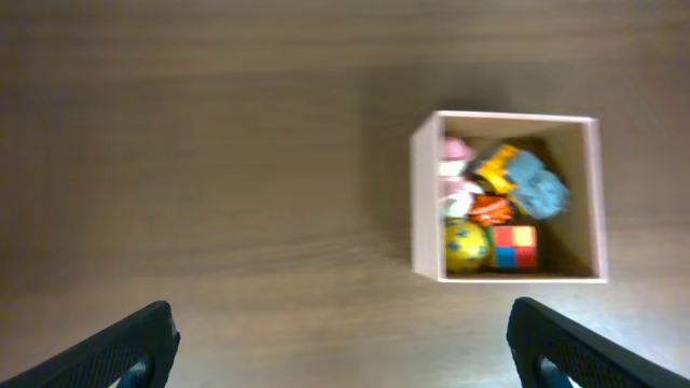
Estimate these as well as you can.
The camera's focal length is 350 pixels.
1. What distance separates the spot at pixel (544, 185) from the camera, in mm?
417
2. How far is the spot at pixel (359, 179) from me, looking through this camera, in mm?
479
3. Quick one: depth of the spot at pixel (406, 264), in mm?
470
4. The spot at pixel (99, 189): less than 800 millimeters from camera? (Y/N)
Y.
